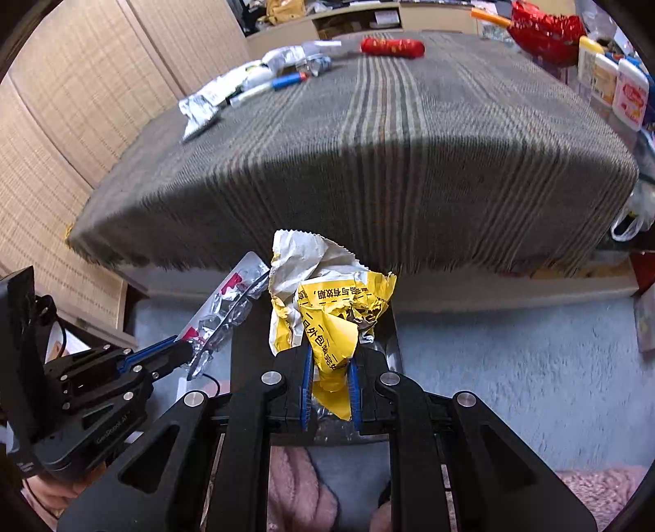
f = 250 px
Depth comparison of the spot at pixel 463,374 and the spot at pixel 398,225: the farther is the spot at pixel 463,374.
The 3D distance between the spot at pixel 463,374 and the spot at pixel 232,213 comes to 45.3 cm.
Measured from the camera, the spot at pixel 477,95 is 15.4 cm away.
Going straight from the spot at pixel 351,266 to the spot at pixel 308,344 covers 5.4 cm.
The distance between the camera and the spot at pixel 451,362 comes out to 40.6 cm.
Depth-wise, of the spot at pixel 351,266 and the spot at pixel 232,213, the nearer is the spot at pixel 351,266.
